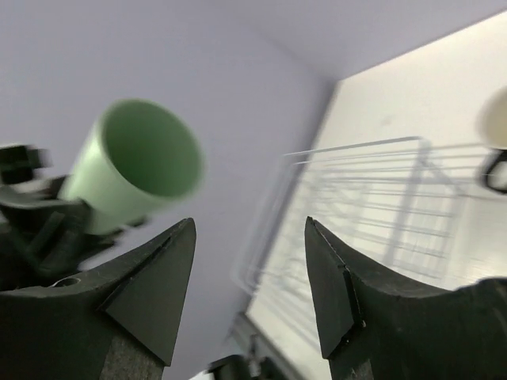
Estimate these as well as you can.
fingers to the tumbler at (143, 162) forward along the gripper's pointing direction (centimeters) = 12.4
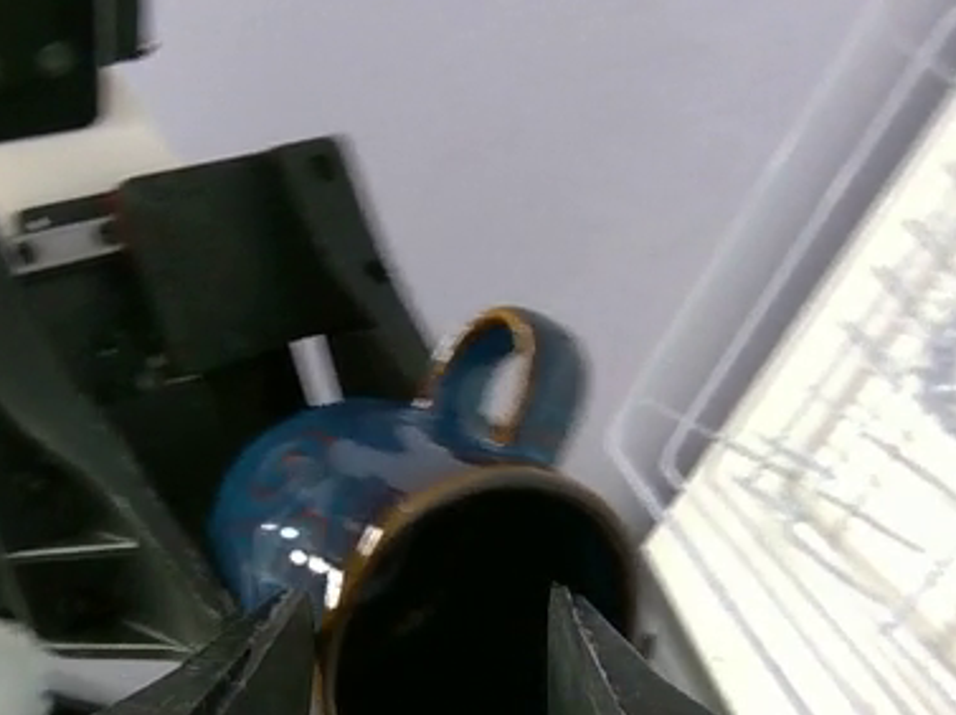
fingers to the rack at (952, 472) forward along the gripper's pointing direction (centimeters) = 25.7
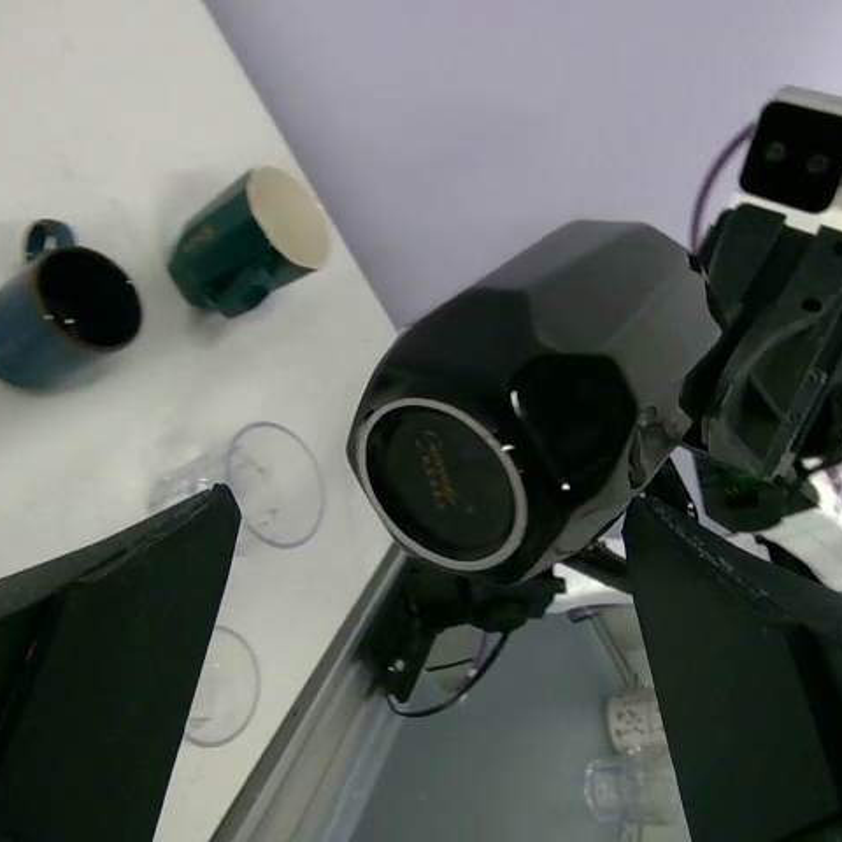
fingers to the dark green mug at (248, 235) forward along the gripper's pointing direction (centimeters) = 32.3
